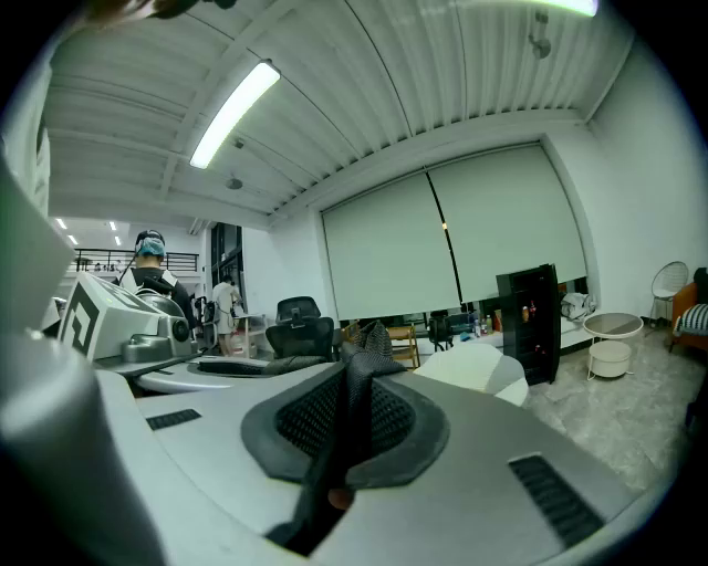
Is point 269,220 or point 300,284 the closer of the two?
point 300,284

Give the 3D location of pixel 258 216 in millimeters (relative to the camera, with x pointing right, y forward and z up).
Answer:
(-1724, 2752, 1156)

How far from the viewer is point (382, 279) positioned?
2.163 metres

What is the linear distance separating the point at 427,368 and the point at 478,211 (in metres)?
1.780

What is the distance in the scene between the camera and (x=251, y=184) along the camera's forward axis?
1996mm

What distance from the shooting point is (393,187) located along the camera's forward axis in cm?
208.0

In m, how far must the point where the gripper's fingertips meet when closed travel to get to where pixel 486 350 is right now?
1.604

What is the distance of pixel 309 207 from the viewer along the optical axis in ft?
8.341

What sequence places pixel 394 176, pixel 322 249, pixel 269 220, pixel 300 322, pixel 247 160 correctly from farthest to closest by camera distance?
pixel 269 220
pixel 322 249
pixel 394 176
pixel 247 160
pixel 300 322

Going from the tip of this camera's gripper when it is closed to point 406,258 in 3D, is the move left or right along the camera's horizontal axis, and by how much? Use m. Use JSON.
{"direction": "right", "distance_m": 0.686}

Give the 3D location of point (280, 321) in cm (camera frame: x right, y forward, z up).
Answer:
(-51.3, 113.0, -30.6)

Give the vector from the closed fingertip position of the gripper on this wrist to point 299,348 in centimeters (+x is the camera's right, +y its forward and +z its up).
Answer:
(-38.2, 105.0, -46.8)

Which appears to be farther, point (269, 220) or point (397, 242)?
point (269, 220)

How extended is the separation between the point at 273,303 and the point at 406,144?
330.3 cm

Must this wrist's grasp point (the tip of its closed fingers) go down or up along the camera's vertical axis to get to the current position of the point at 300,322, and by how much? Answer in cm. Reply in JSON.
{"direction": "down", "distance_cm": 24.9}

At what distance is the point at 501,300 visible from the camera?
125.9cm

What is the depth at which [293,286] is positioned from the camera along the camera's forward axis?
270.4 cm

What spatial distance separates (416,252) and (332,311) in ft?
4.667

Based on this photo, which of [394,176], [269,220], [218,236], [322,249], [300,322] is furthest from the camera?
[218,236]

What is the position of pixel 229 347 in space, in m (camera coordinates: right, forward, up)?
(-1.969, 2.234, -1.115)

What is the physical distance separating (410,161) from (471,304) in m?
2.049

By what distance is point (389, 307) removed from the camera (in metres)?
2.113

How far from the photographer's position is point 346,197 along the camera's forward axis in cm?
238.8

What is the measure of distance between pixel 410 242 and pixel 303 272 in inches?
64.98

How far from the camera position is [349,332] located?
1.724 metres

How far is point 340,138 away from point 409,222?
1.333 m

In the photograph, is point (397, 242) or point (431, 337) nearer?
point (431, 337)
